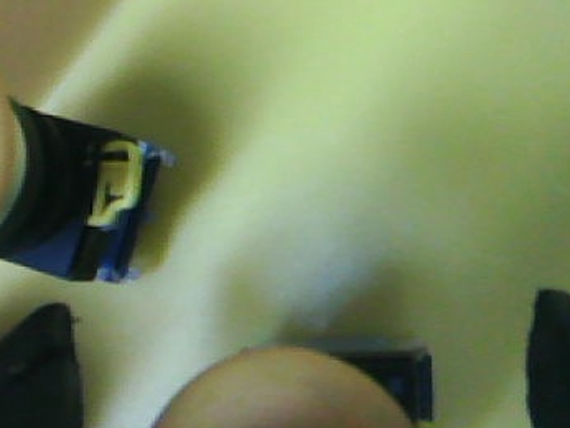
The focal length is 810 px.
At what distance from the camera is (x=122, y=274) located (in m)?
0.171

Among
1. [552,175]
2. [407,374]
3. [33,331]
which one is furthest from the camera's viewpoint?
[552,175]

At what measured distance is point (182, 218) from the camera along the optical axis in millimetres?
188

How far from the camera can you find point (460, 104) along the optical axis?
7.00 inches

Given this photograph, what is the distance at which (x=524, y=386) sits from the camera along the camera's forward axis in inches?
6.69

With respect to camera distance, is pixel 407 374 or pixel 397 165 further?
pixel 397 165

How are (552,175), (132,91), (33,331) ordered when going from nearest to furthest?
1. (33,331)
2. (552,175)
3. (132,91)

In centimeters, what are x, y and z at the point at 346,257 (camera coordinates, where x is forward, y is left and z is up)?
(18.0, -1.4, -1.0)

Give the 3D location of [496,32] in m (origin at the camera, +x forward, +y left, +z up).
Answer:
(0.178, -0.047, 0.040)

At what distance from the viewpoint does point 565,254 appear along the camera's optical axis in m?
0.171

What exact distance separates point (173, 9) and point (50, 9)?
28mm

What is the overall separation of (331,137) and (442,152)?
0.98 inches

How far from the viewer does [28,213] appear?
134 mm

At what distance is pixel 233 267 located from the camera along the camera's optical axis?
0.605 feet

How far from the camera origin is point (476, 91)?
6.98 inches

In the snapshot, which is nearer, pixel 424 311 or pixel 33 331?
pixel 33 331

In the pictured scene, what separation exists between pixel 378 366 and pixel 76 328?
0.077m

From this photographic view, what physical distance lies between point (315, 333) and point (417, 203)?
0.118ft

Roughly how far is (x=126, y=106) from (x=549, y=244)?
10.1 centimetres

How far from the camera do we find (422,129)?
17.9 cm

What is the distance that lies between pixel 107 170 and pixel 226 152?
0.041 metres

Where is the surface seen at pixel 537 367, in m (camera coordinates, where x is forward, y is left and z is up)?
(0.115, -0.035, -0.021)

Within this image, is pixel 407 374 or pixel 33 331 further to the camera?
pixel 407 374
